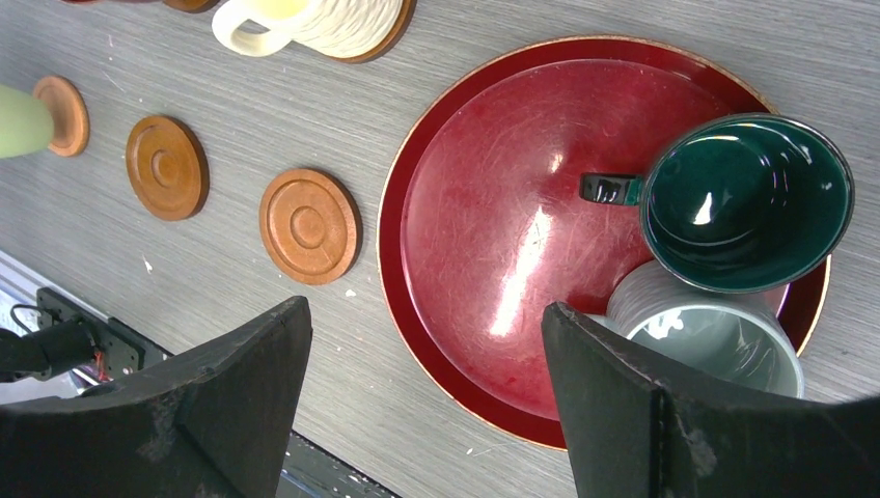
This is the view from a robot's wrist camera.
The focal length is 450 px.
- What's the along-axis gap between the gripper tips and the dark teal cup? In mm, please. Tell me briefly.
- Around 126 mm forward.
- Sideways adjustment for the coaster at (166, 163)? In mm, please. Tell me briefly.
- For the coaster at (166, 163): 277 mm to the left.
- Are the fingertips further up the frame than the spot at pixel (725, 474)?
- Yes.
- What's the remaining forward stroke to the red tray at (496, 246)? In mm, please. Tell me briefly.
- About 154 mm, forward only.
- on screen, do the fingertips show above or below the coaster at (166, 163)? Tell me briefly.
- The fingertips appear below the coaster at (166, 163) in the shot.
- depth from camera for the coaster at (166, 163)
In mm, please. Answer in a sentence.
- I'd say 467 mm.
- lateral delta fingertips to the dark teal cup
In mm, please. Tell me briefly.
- Estimate: 199 mm to the right.
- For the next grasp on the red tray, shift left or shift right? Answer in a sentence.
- That's right.
